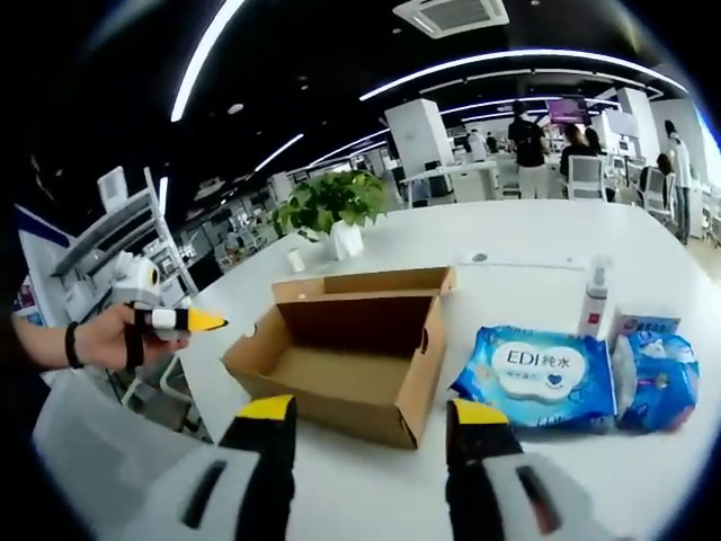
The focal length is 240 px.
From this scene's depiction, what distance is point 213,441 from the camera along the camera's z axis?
0.256m

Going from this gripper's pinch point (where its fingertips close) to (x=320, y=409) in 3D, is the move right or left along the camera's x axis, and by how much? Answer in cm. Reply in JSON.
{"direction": "left", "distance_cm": 6.5}

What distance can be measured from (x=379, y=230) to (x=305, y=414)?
2.752 feet

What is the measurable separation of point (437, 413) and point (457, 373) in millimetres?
60

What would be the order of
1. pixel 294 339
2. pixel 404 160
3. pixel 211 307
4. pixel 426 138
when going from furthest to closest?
pixel 404 160
pixel 426 138
pixel 211 307
pixel 294 339

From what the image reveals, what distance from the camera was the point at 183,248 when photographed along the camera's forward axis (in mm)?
4448

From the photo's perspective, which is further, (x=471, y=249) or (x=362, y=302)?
(x=471, y=249)

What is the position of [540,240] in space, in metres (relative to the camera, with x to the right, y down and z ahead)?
(0.421, -0.123, 0.475)

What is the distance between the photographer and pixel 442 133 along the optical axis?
4.479 m

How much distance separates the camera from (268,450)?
0.204ft

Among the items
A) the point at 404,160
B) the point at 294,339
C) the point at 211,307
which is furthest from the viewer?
the point at 404,160

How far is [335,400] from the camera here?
0.625 ft

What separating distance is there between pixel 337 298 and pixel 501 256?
37.6 centimetres

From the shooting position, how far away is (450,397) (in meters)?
0.242

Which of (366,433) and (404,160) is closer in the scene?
(366,433)

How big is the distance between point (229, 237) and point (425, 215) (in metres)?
5.731

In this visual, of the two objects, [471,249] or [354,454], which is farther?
[471,249]

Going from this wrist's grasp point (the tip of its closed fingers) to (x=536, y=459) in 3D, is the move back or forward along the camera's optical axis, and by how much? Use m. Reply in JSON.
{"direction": "back", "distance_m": 0.081}

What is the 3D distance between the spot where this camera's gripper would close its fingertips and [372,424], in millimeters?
94

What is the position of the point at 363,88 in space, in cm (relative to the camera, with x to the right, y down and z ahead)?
(-14.6, -372.4, 321.1)

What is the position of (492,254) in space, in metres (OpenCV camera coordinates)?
(0.281, -0.083, 0.495)

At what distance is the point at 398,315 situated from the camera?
0.307 meters

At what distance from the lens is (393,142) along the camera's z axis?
514.7 centimetres

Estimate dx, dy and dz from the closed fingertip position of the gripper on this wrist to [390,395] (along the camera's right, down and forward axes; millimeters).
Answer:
(12, 73, 142)

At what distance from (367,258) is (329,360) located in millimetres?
418

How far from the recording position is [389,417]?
0.172m

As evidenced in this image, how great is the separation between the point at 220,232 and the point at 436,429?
6493 millimetres
